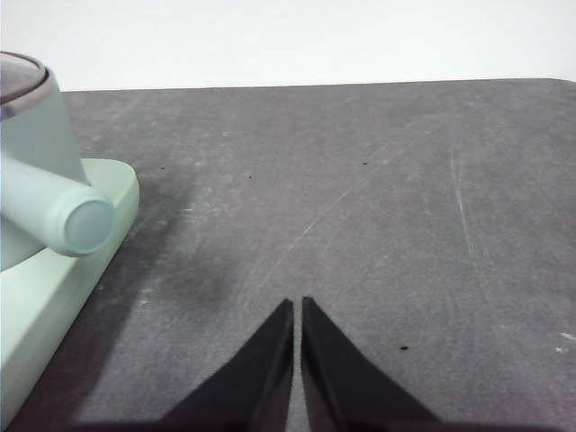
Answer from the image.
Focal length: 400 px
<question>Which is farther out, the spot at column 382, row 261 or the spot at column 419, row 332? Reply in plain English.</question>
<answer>The spot at column 382, row 261 sits farther back.</answer>
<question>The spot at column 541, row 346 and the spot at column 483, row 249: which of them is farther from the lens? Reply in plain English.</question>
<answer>That's the spot at column 483, row 249.</answer>
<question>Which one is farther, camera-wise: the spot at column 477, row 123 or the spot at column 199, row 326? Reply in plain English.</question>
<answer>The spot at column 477, row 123 is farther.</answer>
